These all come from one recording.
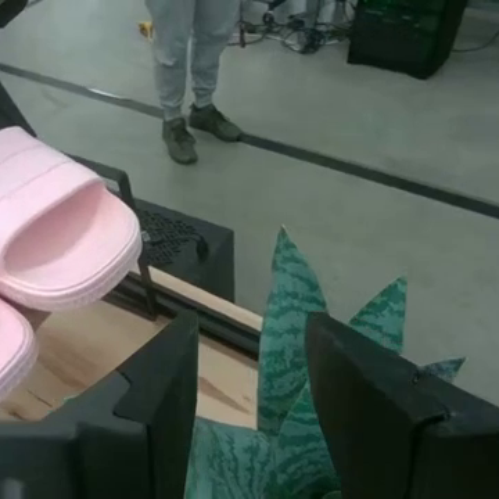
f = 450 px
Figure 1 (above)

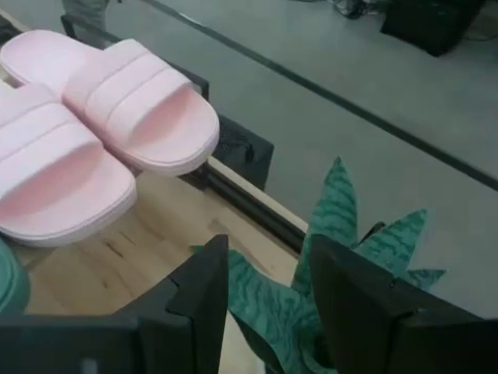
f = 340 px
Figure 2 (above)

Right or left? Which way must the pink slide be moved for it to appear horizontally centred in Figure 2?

right

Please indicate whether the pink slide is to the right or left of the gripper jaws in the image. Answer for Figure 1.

left

